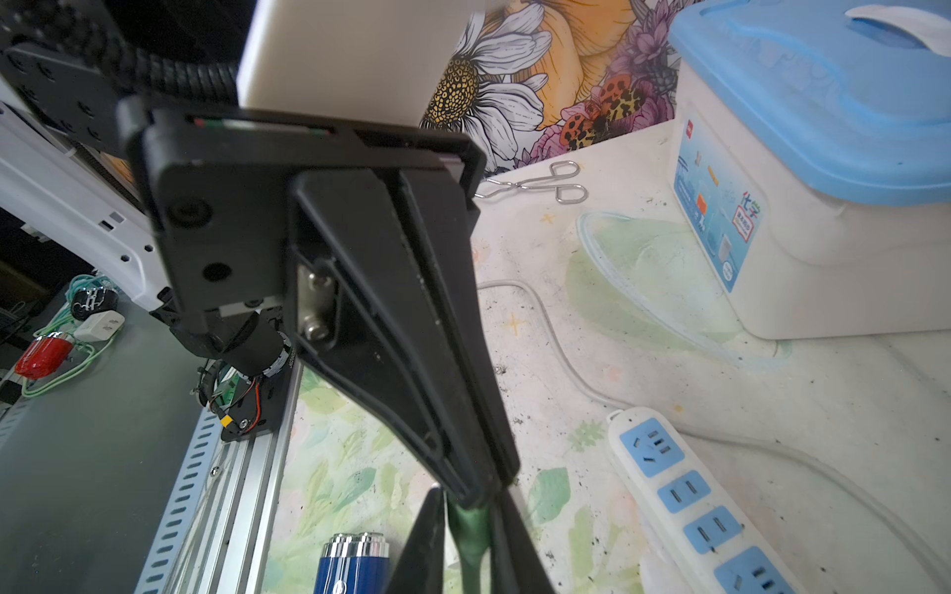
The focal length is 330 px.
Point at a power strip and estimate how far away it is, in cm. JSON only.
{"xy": [724, 558], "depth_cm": 21.3}
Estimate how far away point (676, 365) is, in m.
0.32
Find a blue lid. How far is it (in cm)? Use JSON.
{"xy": [833, 85], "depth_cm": 23.2}
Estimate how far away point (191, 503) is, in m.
0.36
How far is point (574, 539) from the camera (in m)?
0.26
